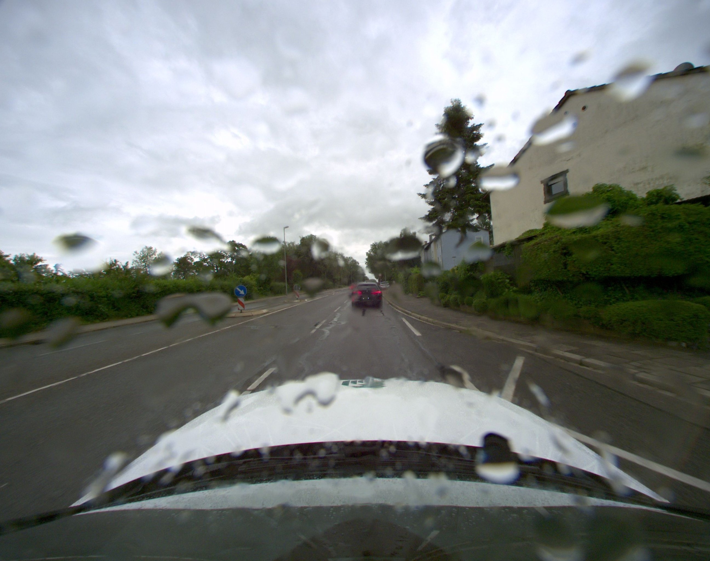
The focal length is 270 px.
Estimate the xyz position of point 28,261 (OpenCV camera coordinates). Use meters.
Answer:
(-26.08, -1.34, 20.89)

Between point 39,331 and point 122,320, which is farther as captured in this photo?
point 122,320

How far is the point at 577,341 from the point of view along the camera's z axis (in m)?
5.53

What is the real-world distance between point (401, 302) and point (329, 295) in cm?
1782

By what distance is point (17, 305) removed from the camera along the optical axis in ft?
34.2

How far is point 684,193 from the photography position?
8829 mm

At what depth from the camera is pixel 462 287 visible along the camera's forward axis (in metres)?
11.8

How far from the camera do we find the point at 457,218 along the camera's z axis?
23.0 meters

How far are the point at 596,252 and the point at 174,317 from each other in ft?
63.4

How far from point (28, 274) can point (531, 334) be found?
107 ft

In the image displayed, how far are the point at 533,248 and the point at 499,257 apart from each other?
2.84 meters

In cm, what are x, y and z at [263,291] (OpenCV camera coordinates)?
(-1269, 161, 3503)

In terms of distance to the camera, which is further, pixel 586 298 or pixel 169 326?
pixel 169 326

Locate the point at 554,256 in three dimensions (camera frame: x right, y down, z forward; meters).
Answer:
(5.20, -0.60, 7.10)

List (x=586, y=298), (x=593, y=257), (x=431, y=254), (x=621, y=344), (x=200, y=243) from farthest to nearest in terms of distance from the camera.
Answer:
(x=200, y=243) → (x=431, y=254) → (x=586, y=298) → (x=593, y=257) → (x=621, y=344)

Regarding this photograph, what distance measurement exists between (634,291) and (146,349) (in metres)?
11.6

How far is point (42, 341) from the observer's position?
30.5 feet

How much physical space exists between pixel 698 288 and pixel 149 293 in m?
23.5

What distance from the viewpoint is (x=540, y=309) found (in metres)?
7.70

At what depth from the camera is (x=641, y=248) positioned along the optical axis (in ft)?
18.7

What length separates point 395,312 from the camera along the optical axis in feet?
41.2

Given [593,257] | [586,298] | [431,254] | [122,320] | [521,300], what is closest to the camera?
[593,257]

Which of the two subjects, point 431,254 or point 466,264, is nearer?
point 466,264
